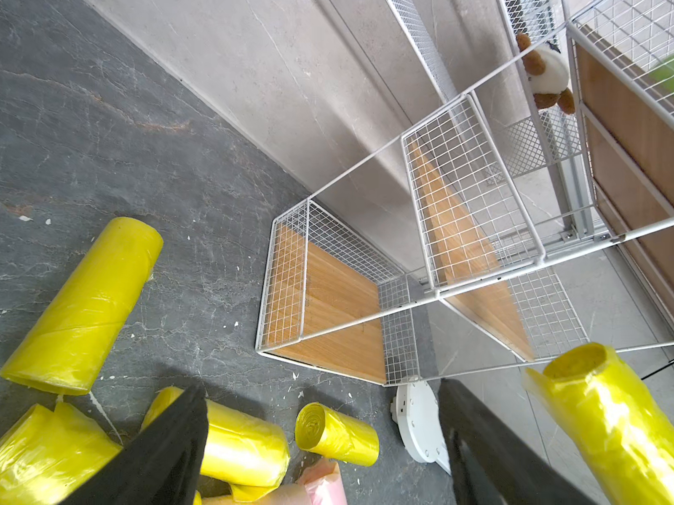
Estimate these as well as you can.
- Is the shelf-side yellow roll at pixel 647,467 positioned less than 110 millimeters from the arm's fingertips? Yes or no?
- no
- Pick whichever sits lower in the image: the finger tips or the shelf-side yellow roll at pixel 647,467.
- the shelf-side yellow roll at pixel 647,467
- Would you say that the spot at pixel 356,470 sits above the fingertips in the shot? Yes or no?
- no
